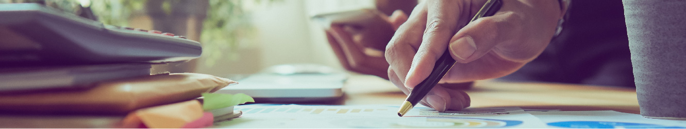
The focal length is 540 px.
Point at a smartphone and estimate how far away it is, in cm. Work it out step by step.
Position in the image: (362, 26)
Edge pixels: (312, 16), (392, 34)
Size in pixels = √((392 - 312)² + (34 - 16)²) = 82 px
Actual size ≈ 11.0 cm
Distance = focal length × actual size / size in pixels = 540 × 11.0 / 82 = 72.4 cm
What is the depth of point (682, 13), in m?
0.308
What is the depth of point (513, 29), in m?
0.396
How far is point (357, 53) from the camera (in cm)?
70.7
